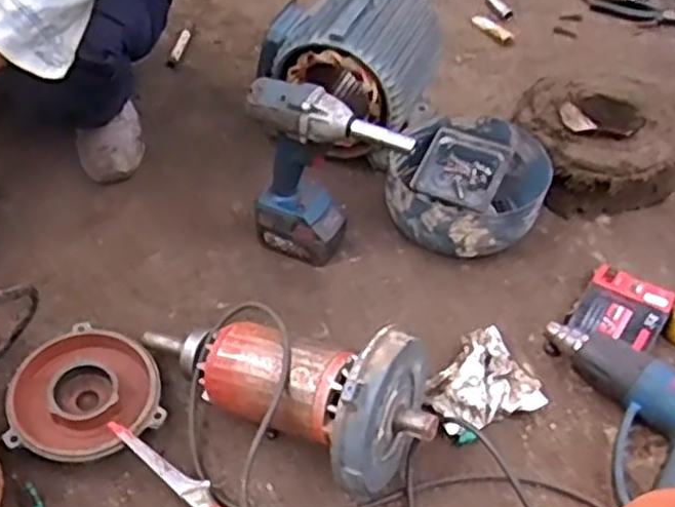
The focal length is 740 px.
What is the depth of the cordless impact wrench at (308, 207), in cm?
97.0
